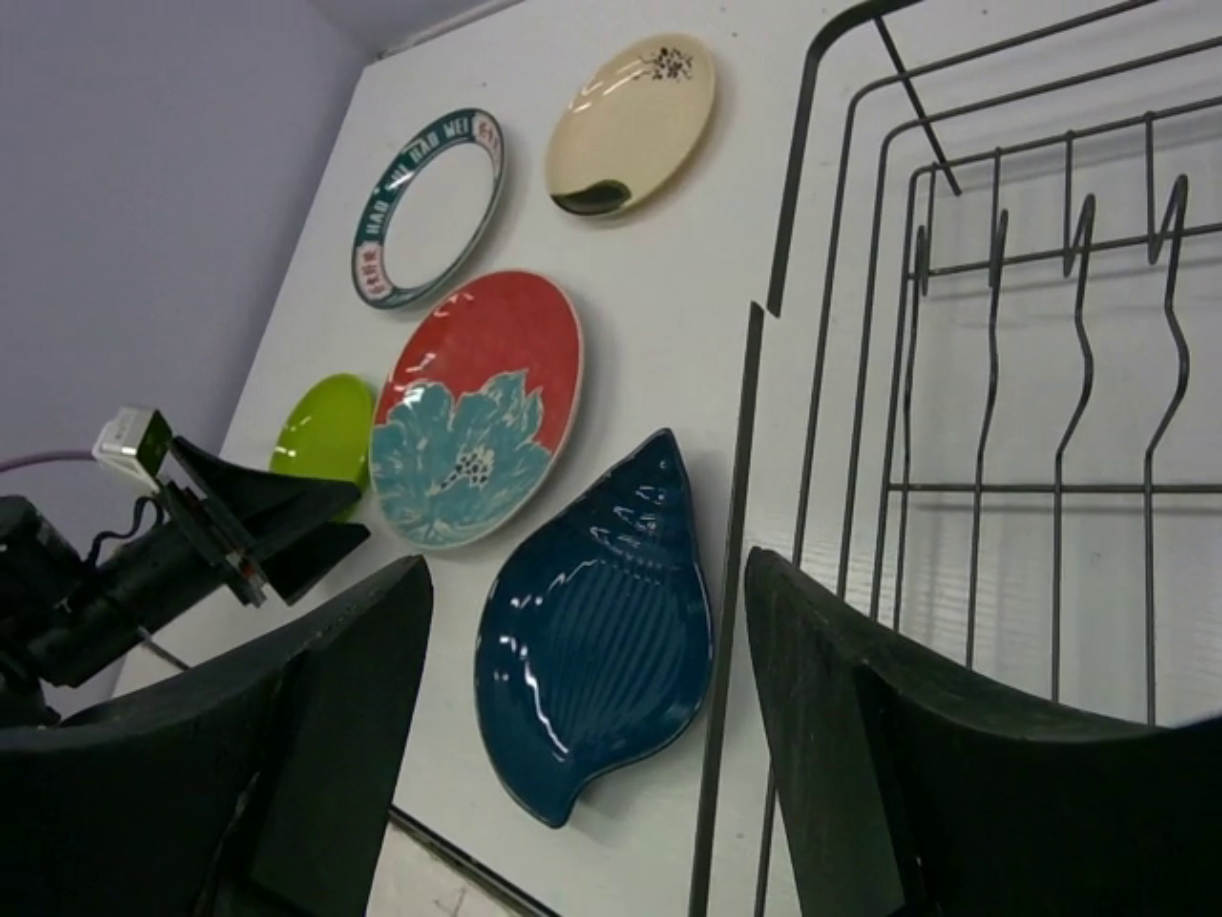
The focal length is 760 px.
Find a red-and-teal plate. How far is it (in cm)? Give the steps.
Position in the image: (478, 405)
Edges: (407, 540), (545, 280)
Apparent size = √((545 − 407)² + (540 − 280)²) = 294 px
Physical size ≈ 21.0 cm
Distance = focal length × physical size / apparent size = 760 × 21.0 / 294 = 54.3 cm
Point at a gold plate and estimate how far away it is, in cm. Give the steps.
Position in the image: (634, 123)
Edges: (556, 202), (707, 51)
Apparent size = √((707 − 556)² + (202 − 51)²) = 214 px
Physical size ≈ 15.0 cm
Distance = focal length × physical size / apparent size = 760 × 15.0 / 214 = 53.3 cm
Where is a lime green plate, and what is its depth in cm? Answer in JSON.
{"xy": [325, 434], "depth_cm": 68.0}
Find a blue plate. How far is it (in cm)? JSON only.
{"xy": [596, 629], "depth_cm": 42.6}
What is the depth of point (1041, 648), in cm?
30.7
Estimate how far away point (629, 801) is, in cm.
40.1
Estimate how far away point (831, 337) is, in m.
0.413
